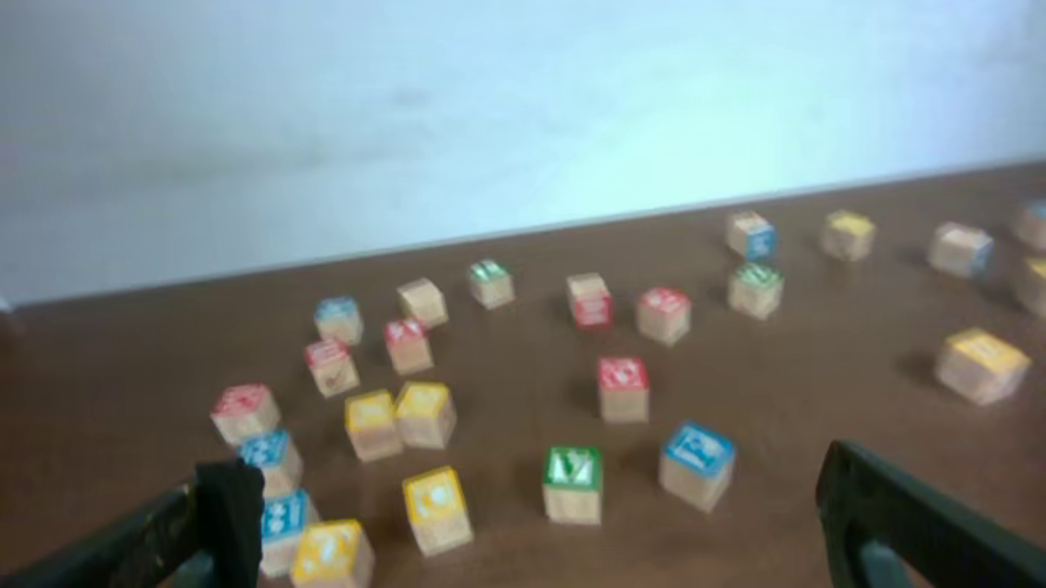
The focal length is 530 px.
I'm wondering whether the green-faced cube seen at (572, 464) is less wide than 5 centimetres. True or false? True
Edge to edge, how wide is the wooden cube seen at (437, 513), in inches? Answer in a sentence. To fit around the wooden cube seen at (437, 513), the fingers should spread 1.2 inches.
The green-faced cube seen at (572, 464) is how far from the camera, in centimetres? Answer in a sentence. From the viewpoint of this photo, the green-faced cube seen at (572, 464) is 31.0 centimetres away.
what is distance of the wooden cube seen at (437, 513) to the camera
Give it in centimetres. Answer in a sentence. The depth of the wooden cube seen at (437, 513) is 29.3 centimetres.
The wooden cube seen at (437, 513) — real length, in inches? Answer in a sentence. The true length of the wooden cube seen at (437, 513), not its pixel size, is 1.7 inches.
